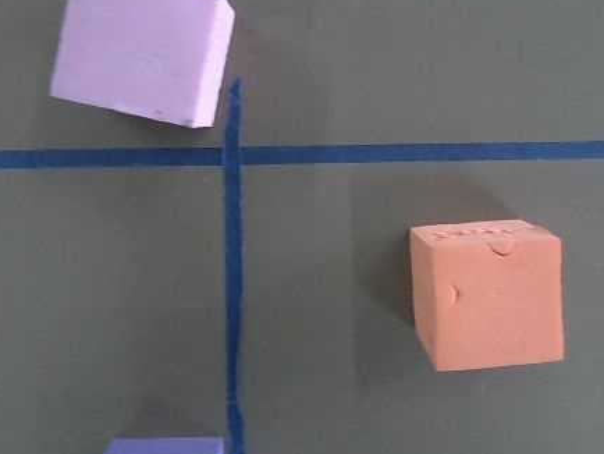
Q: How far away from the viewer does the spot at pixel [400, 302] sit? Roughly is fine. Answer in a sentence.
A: I'd say 35 centimeters.
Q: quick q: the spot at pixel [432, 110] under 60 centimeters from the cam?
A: Yes.
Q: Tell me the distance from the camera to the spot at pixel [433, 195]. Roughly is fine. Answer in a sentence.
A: I'd say 34 centimeters.
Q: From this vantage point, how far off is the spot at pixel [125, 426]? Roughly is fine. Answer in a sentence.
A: The camera is 36 centimeters from the spot at pixel [125, 426].
